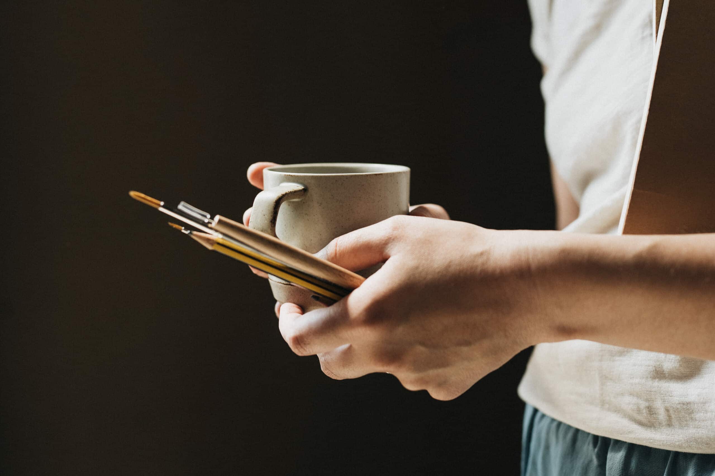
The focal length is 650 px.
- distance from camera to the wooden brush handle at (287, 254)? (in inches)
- The estimated depth of the wooden brush handle at (287, 254) from the camera is 13.3 inches.
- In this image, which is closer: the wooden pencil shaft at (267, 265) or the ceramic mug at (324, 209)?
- Measured from the camera, the closer of the wooden pencil shaft at (267, 265) and the ceramic mug at (324, 209) is the wooden pencil shaft.
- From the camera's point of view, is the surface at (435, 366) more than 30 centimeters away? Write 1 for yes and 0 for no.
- 1
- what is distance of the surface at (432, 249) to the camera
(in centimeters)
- From where the picture was taken, the surface at (432, 249) is about 35.5 centimeters away.
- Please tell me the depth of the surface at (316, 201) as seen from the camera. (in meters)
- In this image, the depth of the surface at (316, 201) is roughly 0.411 meters.
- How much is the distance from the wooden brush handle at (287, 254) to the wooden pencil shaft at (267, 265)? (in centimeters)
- From the wooden brush handle at (287, 254) to the wooden pencil shaft at (267, 265) it is 2.4 centimeters.
